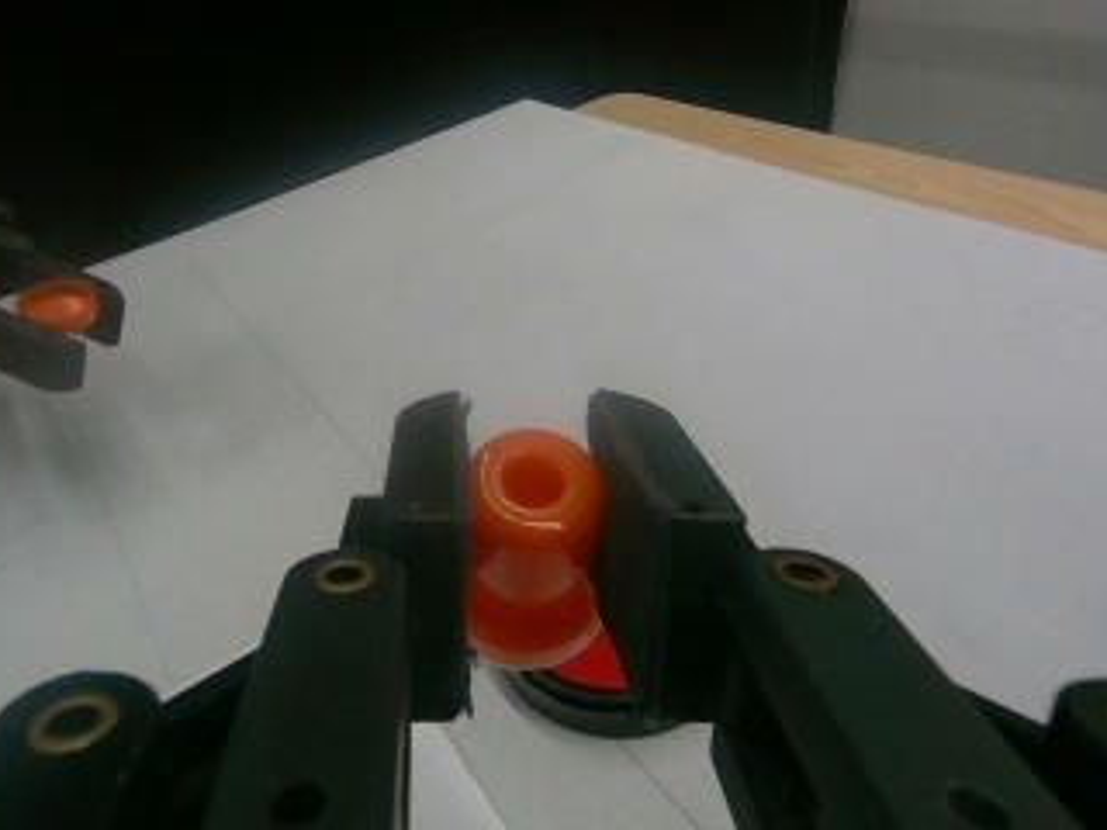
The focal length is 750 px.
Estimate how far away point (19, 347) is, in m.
0.26
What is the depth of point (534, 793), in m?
0.18
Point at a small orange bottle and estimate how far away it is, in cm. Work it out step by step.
Pixel: (537, 485)
Opposite edges: (533, 666), (539, 431)
Apparent span = sqrt((539 - 533)^2 + (666 - 431)^2) = 235 px
Real span: about 3.0 cm
Depth = focal length * real span / apparent span = 750 * 3.0 / 235 = 9.6 cm
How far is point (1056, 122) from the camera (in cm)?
128.2
